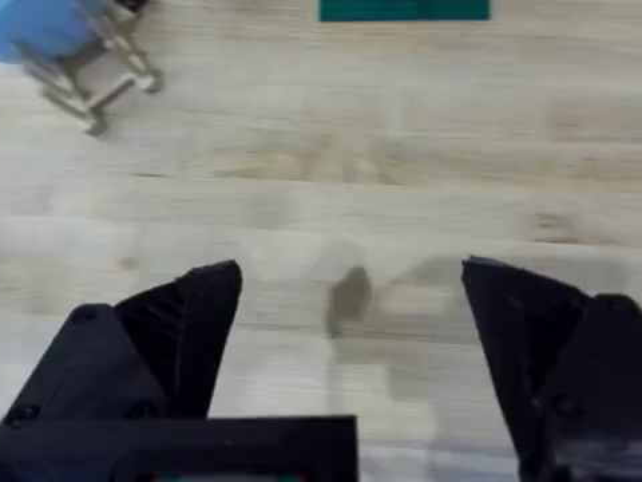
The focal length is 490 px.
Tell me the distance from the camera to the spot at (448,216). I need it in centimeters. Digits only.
42.7
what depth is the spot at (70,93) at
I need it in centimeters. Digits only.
47.1
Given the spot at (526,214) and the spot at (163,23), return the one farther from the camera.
spot at (163,23)
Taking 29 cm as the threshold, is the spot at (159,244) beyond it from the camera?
Yes.
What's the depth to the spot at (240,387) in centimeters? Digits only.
43.4
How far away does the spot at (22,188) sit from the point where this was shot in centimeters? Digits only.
48.5
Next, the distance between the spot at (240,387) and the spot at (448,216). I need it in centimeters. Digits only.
23.7
